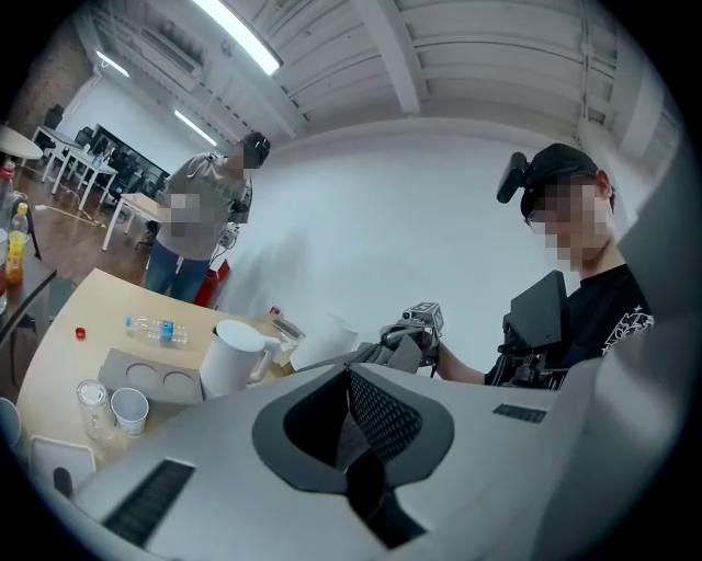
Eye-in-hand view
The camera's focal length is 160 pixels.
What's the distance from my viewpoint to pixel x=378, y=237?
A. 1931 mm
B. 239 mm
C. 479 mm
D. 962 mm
D. 962 mm
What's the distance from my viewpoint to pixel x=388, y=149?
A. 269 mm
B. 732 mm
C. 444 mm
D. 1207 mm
D. 1207 mm
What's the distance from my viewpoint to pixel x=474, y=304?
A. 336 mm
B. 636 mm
B. 636 mm
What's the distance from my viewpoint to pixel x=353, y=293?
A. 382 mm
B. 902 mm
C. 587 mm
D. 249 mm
B. 902 mm
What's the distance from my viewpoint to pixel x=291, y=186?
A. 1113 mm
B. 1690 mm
B. 1690 mm
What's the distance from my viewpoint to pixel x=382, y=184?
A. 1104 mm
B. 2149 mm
A. 1104 mm
